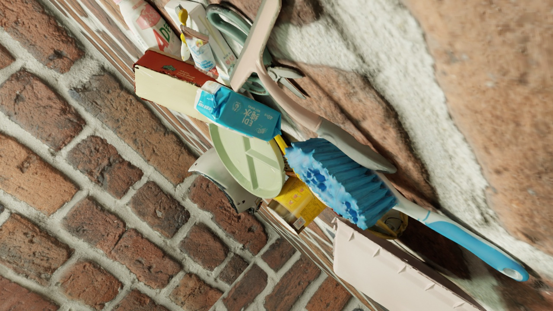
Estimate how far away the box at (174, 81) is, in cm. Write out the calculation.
Edge pixels: (135, 92), (210, 121)
Physical size across the view ≈ 15.0 cm
Size in pixels = sqrt((210 - 135)^2 + (121 - 92)^2) = 80 px
Focal length ≈ 400 px
Depth = focal length * physical size / size in pixels = 400 * 15.0 / 80 = 75.0 cm
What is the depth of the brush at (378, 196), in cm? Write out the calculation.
Edge pixels: (300, 141), (521, 281)
Physical size across the view ≈ 33.0 cm
Size in pixels = sqrt((521 - 300)^2 + (281 - 141)^2) = 262 px
Depth = focal length * physical size / size in pixels = 400 * 33.0 / 262 = 50.4 cm
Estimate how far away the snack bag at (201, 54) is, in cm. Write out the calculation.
Edge pixels: (180, 25), (217, 78)
Physical size across the view ≈ 9.5 cm
Size in pixels = sqrt((217 - 180)^2 + (78 - 25)^2) = 65 px
Depth = focal length * physical size / size in pixels = 400 * 9.5 / 65 = 58.5 cm
